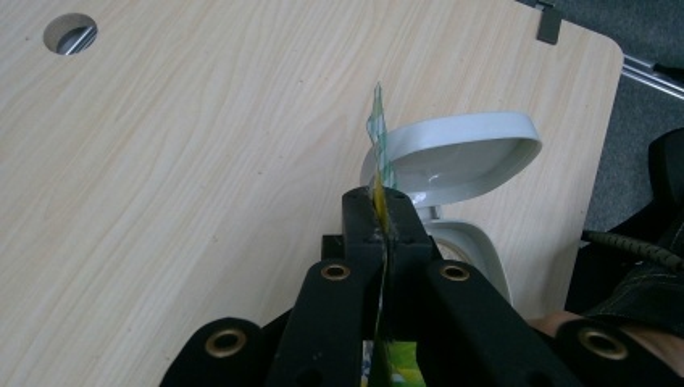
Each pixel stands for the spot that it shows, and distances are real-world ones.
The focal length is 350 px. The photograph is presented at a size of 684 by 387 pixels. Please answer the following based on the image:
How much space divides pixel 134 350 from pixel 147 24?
30.2cm

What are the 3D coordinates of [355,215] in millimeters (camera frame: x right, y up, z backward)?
(4, -6, -97)

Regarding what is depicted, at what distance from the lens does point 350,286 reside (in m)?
0.07

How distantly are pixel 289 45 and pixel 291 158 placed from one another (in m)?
0.12

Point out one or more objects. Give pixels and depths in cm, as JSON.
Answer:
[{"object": "white bowl", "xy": [460, 158], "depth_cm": 16.3}]

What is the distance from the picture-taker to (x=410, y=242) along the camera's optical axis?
0.269 ft

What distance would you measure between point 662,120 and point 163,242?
4.795 ft

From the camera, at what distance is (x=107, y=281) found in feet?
0.90

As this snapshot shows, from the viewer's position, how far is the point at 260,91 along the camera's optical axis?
0.33 metres

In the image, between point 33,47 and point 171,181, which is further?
point 33,47

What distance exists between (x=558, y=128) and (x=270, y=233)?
11.48 inches

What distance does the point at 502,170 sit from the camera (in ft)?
0.57

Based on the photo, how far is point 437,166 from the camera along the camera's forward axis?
16.8cm

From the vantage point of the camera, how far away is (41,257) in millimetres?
277

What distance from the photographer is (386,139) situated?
121mm

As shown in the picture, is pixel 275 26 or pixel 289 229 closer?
pixel 289 229

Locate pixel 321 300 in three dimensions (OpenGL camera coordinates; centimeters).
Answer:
(-0.4, -1.9, -6.3)

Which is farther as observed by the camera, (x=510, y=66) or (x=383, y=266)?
(x=510, y=66)
